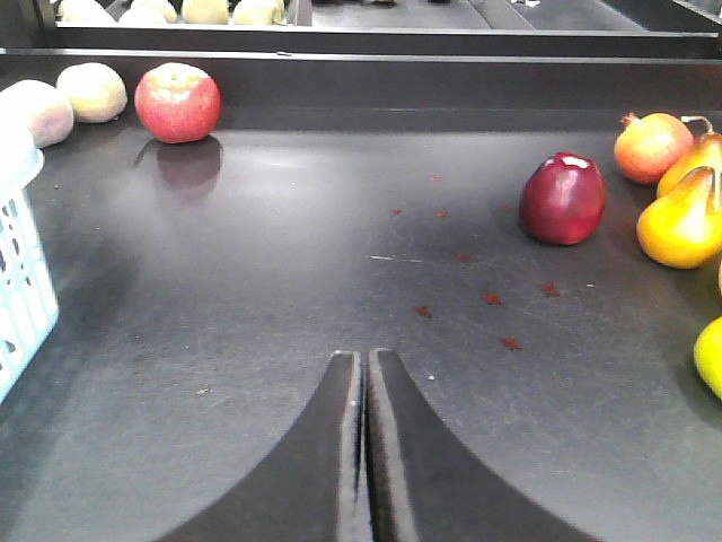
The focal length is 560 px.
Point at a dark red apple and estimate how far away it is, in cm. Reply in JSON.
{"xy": [562, 203], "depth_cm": 51.7}
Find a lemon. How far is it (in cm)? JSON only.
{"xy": [707, 347], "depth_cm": 40.2}
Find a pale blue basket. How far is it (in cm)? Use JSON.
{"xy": [28, 304], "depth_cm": 39.6}
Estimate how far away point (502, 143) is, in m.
0.74
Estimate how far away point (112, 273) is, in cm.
50.1
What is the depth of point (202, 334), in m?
0.44
